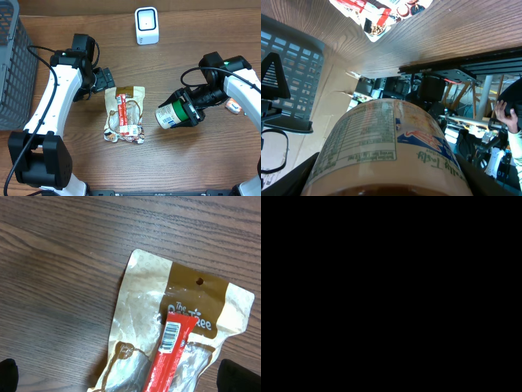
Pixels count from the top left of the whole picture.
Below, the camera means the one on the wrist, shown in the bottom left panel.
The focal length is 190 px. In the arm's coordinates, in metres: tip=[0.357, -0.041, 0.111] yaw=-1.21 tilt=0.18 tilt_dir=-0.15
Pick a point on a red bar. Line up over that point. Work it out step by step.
Red bar: pixel (169, 354)
Where the gripper would land: (104, 300)
Offset right in the image: about 0.066 m
Offset up in the image: about -0.047 m
Image right, in the arm's axes = (cos(yaw), sin(yaw)) = (cos(-1.21), sin(-1.21)) = (0.353, -0.936)
Image up, in the arm's axes = (-sin(yaw), cos(yaw)) = (0.936, 0.353)
Move = offset right * image right + offset up * image up = 0.066 * (0.353, -0.936) + (-0.047) * (0.936, 0.353) = (-0.021, -0.078) m
New position = tip + move = (0.357, -0.041) + (-0.021, -0.078) = (0.336, -0.119) m
Distance to move = sqrt((-0.021)^2 + (-0.078)^2) = 0.081 m
Lined up to begin with (within 0.02 m)? 0.081 >= 0.02, so no
